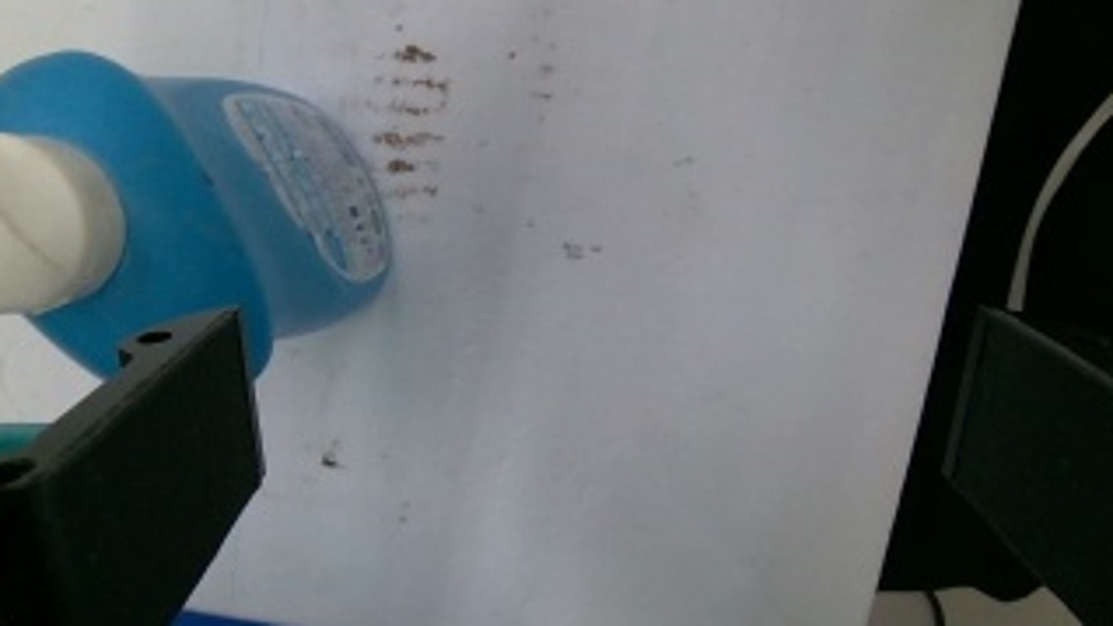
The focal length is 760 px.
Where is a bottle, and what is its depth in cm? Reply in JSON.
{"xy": [134, 201], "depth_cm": 15.0}
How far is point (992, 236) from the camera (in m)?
0.348
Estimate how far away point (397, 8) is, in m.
0.311
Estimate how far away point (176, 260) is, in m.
0.157
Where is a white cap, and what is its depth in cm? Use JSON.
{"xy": [1, 201], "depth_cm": 12.7}
